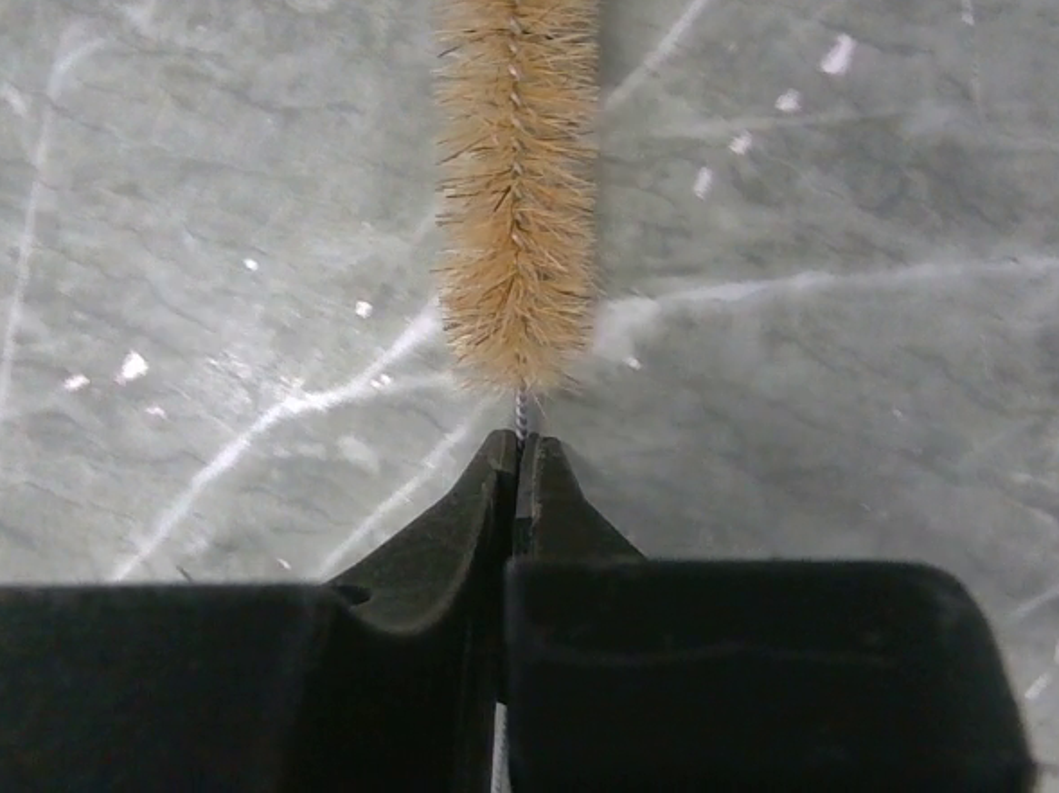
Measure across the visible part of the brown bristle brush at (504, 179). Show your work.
True span ≈ 2.7 cm
Opposite edges: (441, 181), (592, 178)
Apparent span = sqrt((592 - 441)^2 + (181 - 178)^2) = 151 px
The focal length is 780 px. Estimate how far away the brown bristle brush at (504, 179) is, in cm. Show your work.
Depth = focal length * true span / apparent span = 780 * 2.7 / 151 = 13.9 cm
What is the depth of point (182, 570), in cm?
16.5
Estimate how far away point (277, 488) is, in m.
0.159
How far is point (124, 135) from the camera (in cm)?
14.4
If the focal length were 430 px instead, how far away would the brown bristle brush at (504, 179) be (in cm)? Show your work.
Depth = focal length * true span / apparent span = 430 * 2.7 / 151 = 7.7 cm
